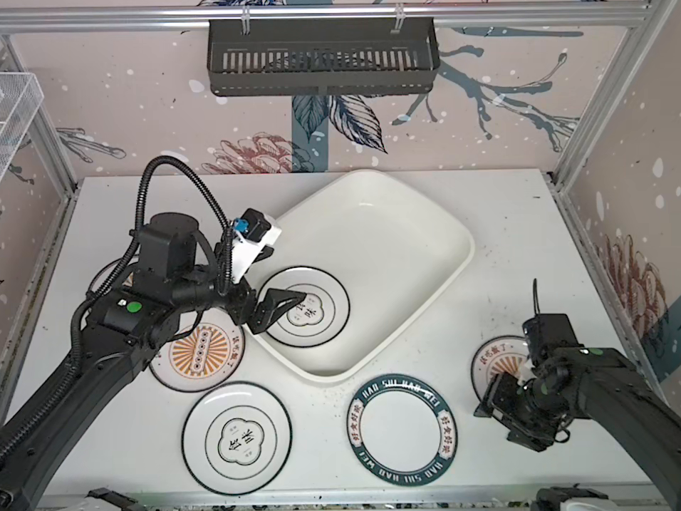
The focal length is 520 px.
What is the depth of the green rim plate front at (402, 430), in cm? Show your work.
Edges: (362, 469), (441, 390)
Real size ≈ 19.1 cm
Size in the image = √((441 − 362)² + (469 − 390)²) = 112 px
Depth = focal length × real size ÷ size in the image = 520 × 19.1 ÷ 112 = 88.7 cm
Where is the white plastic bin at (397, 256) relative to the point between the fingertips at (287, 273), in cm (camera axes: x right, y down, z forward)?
23.3, -0.3, 34.8
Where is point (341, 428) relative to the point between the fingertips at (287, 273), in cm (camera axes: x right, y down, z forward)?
9.0, 26.9, 11.4
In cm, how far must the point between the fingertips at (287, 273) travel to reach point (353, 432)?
30.9
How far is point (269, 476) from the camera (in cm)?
80.5
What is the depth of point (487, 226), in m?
1.148
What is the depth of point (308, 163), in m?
1.258
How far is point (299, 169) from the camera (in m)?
1.263
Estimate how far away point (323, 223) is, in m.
1.081
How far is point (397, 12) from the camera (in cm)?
92.7
